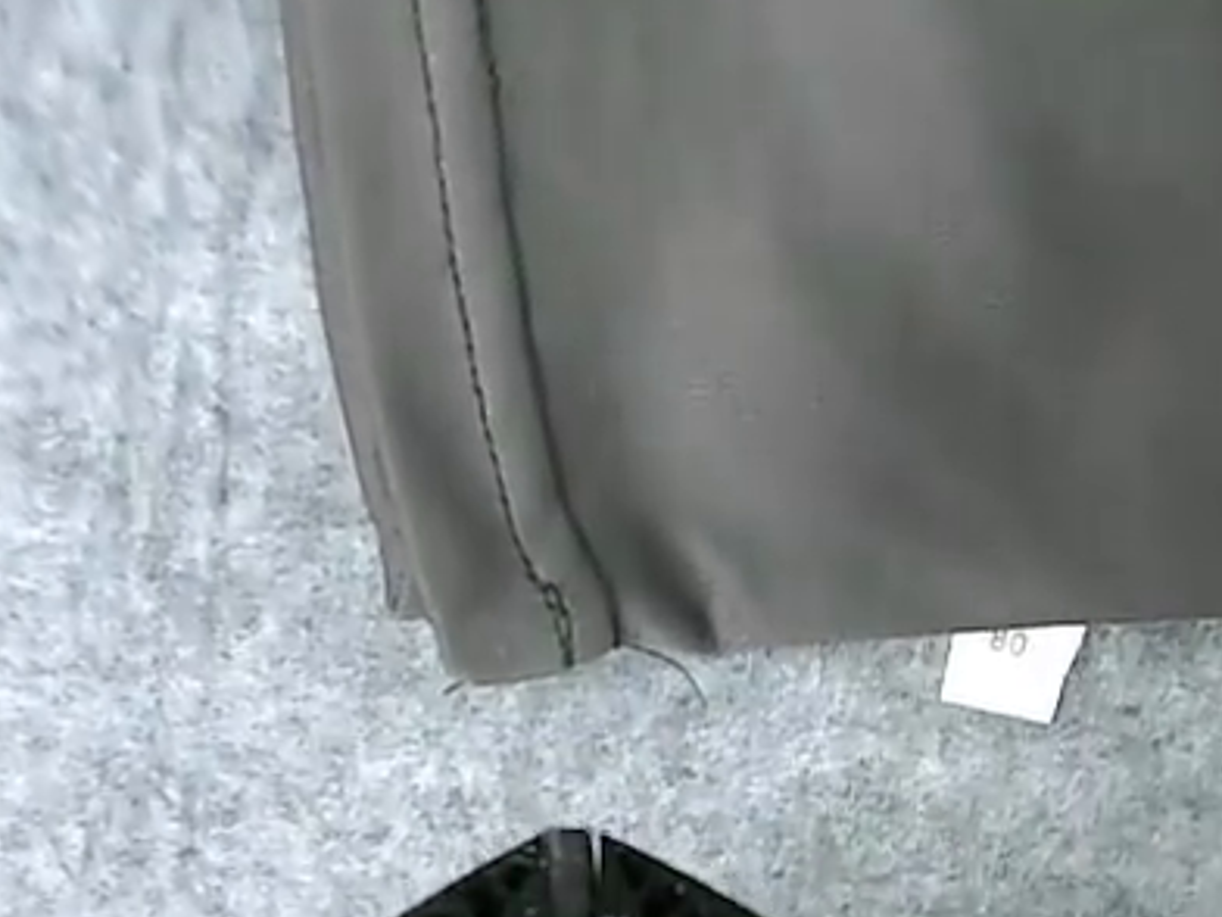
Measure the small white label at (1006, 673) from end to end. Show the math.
Actual span ≈ 1.6 cm
Edge pixels: (946, 673), (1070, 673)
Apparent span = 1070 − 946 = 124 px
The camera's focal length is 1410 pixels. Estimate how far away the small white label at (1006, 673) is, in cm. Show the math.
Depth = focal length × actual span ÷ apparent span = 1410 × 1.6 ÷ 124 = 18.2 cm
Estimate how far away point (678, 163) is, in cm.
16.1
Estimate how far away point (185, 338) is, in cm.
16.9
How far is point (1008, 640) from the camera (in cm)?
18.4
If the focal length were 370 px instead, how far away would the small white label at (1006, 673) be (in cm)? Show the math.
Depth = focal length × actual span ÷ apparent span = 370 × 1.6 ÷ 124 = 4.8 cm
